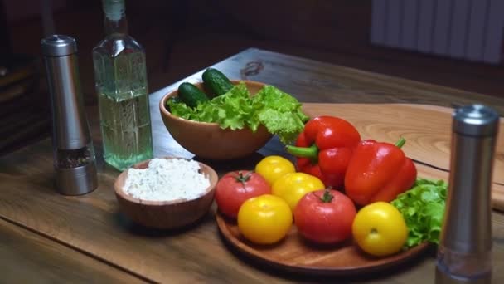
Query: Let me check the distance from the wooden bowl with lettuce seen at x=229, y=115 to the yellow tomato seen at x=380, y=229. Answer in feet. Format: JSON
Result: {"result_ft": 1.1}
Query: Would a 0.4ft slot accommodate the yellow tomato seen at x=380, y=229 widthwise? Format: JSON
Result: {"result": true}
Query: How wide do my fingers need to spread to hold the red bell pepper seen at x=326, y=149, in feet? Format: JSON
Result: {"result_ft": 0.3}
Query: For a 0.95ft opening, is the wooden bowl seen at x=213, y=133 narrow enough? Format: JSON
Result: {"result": true}
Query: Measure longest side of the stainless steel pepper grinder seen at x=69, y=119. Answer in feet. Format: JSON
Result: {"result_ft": 0.7}
